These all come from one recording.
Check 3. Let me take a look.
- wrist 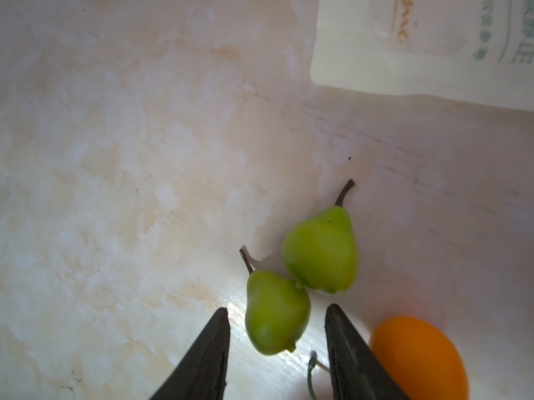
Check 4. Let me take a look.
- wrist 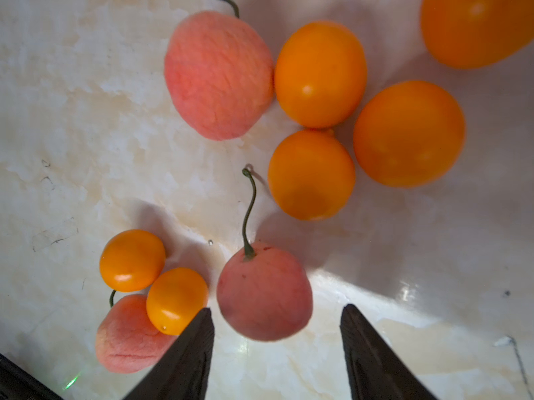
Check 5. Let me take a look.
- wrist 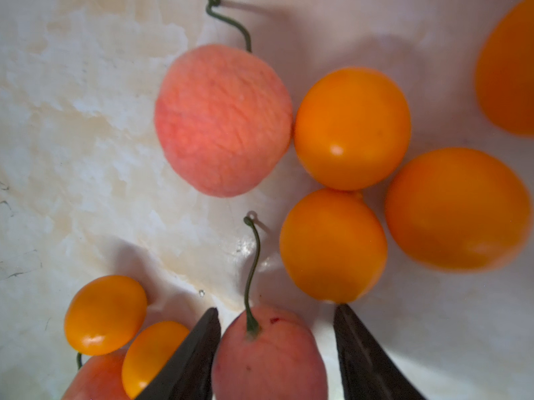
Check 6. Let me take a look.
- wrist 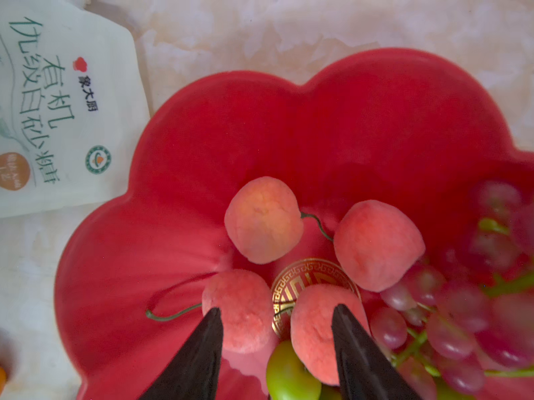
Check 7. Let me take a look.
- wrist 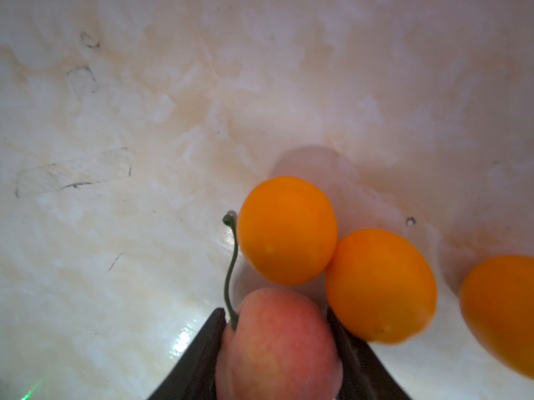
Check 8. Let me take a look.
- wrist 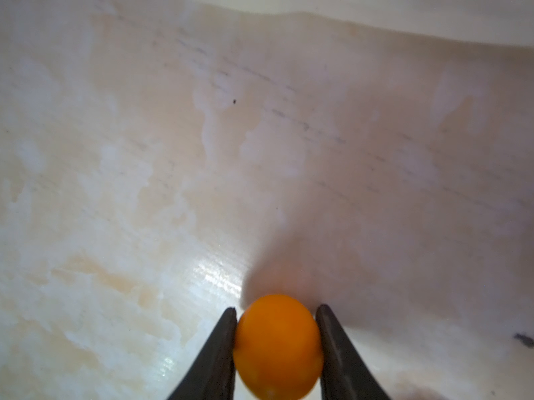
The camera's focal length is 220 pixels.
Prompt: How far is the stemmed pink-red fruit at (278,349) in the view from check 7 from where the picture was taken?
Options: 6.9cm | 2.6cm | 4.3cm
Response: 6.9cm

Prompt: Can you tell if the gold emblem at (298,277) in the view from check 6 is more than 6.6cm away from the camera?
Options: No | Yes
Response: Yes

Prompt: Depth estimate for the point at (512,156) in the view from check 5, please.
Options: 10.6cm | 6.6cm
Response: 6.6cm

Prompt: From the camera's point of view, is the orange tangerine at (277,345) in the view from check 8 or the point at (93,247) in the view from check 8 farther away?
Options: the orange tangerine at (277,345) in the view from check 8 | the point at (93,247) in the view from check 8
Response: the point at (93,247) in the view from check 8

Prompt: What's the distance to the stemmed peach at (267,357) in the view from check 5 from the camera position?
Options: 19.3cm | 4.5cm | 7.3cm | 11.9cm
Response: 7.3cm

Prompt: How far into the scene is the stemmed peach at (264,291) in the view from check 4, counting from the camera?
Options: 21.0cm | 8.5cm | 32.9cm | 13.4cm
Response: 8.5cm

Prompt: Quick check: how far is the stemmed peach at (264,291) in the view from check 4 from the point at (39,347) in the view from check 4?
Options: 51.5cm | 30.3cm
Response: 30.3cm

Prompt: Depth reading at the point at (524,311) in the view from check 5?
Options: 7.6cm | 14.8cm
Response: 7.6cm

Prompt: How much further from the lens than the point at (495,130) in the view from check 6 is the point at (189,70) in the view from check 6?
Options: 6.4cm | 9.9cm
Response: 6.4cm

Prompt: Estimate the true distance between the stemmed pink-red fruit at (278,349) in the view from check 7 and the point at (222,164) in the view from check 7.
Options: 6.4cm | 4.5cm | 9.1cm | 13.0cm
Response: 6.4cm

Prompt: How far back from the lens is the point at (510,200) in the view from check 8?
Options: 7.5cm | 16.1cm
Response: 7.5cm

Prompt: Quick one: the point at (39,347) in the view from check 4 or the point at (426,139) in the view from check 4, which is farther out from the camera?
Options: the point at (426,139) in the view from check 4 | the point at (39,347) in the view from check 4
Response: the point at (39,347) in the view from check 4

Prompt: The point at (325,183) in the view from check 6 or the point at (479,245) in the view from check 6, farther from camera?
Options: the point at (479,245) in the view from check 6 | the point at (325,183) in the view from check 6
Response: the point at (325,183) in the view from check 6

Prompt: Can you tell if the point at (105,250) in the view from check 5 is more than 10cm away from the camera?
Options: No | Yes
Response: Yes

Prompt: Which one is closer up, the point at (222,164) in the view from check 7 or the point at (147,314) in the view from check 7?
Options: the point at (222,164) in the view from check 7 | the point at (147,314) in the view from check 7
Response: the point at (222,164) in the view from check 7

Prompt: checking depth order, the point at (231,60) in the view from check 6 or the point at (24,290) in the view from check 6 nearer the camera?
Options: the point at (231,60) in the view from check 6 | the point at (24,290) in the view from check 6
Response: the point at (231,60) in the view from check 6

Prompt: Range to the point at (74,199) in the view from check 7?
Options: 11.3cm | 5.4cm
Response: 11.3cm

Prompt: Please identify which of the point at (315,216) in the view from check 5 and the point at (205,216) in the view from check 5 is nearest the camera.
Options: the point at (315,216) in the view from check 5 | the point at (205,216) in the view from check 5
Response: the point at (315,216) in the view from check 5

